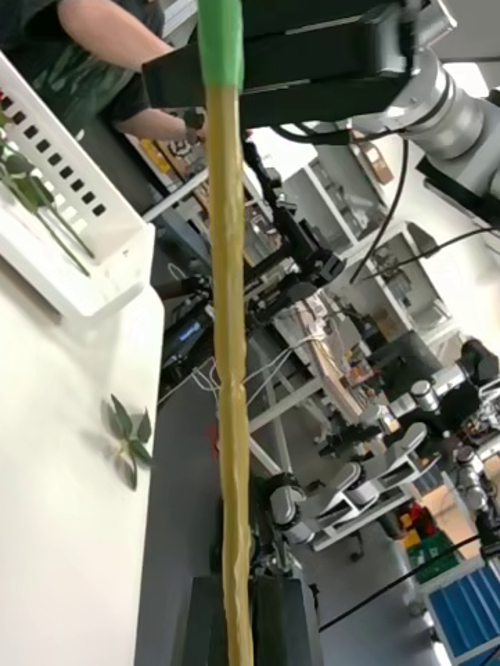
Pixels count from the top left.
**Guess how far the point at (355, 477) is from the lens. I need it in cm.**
approx. 234.8 cm

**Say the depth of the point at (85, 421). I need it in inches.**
approx. 24.3 in

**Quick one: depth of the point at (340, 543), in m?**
approx. 3.635 m

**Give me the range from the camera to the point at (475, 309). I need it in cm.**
approx. 543.0 cm

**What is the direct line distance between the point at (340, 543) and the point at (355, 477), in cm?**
approx. 151.4 cm

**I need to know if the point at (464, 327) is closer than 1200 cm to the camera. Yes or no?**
yes

